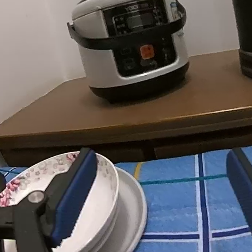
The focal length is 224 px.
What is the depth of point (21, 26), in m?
0.542
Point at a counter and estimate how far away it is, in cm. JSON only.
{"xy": [202, 100], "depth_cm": 34.1}
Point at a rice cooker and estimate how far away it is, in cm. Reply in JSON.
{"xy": [130, 48], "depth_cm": 35.3}
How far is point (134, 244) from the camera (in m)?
0.163
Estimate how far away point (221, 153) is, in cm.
27.6
